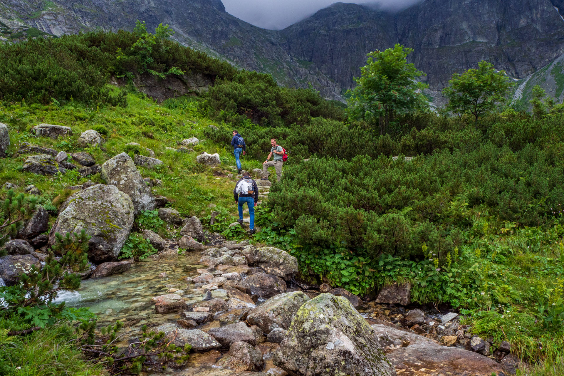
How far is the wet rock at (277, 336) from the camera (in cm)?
353.3
